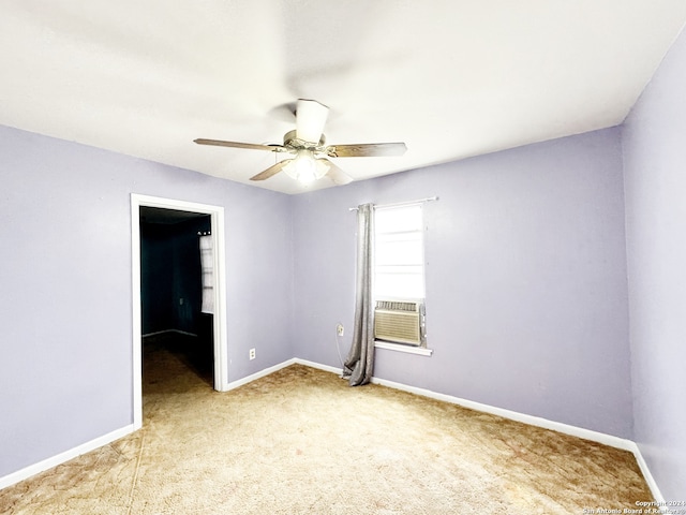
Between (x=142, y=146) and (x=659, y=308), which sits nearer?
(x=659, y=308)

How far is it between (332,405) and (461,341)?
1.43 m

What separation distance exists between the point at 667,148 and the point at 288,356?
403cm

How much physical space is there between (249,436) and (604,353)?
2868 millimetres

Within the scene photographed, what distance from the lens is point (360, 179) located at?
3490 mm

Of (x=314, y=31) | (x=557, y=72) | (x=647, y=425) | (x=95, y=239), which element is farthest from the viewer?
(x=95, y=239)

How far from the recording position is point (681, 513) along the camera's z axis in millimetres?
1374

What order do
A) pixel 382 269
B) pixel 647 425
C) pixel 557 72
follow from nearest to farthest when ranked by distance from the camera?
pixel 557 72
pixel 647 425
pixel 382 269

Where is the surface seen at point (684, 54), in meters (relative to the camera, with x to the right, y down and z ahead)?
(1.47, -0.87, 1.24)

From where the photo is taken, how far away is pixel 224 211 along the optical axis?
3.30 m

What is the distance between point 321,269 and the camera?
3.87 meters

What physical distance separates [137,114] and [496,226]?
2924 mm

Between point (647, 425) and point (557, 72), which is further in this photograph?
point (647, 425)

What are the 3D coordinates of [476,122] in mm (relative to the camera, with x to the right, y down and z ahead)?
(965, -972, 2084)

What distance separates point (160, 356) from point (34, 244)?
3.11 metres

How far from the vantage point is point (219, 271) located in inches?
128

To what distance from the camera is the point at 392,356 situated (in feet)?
10.7

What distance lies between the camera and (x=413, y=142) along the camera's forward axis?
2.41 m

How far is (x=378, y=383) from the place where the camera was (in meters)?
3.35

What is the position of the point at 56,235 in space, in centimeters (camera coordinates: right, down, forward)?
(-213, -16, 214)

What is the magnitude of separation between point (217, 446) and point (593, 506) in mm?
2478

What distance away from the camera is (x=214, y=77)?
1510mm
